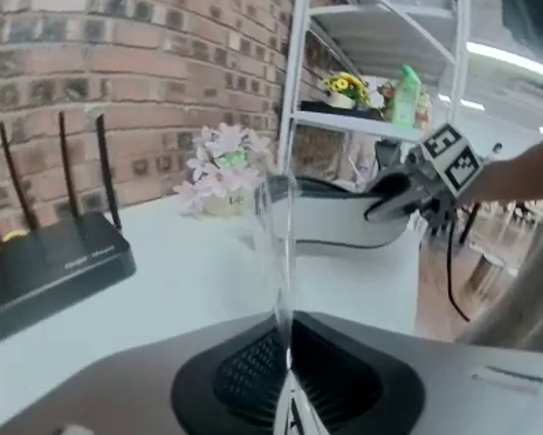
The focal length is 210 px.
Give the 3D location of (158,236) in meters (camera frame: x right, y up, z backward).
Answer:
(-0.215, -0.038, -0.371)

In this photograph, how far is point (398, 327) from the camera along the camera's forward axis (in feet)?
0.77

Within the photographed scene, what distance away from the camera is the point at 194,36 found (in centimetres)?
40.8

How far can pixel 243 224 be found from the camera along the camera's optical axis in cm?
45.1

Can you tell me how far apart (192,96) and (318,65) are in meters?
0.74

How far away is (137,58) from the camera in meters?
0.34

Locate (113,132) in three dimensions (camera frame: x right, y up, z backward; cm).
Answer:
(-34.6, 17.9, -37.1)

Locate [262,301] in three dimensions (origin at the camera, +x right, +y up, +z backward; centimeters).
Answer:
(-1.3, -11.3, -26.9)

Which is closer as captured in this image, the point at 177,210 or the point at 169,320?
the point at 169,320

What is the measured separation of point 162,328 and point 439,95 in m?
1.70

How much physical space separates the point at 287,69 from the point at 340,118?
31.8cm

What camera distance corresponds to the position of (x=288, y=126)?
0.77 meters

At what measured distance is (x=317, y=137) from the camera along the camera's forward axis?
1121mm

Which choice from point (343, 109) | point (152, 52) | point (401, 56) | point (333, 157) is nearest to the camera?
point (152, 52)

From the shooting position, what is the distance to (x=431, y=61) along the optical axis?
0.68m

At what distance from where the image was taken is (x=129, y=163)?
1.402 feet

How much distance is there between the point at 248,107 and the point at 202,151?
1.157ft

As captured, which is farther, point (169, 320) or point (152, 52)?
point (152, 52)

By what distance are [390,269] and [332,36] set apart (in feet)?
3.48

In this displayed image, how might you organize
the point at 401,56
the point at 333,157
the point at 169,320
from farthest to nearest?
the point at 333,157
the point at 401,56
the point at 169,320

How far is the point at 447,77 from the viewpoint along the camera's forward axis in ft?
2.37

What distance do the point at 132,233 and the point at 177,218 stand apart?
4.04 inches

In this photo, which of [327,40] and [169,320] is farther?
[327,40]
